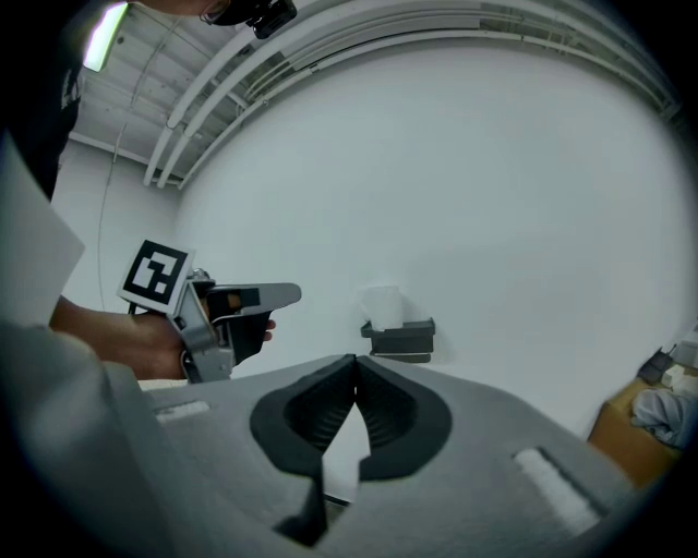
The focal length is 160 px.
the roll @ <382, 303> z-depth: 395 mm
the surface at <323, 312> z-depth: 525 mm
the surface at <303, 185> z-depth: 597 mm
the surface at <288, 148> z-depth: 663 mm
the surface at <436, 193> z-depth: 417 mm
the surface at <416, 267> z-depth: 429 mm
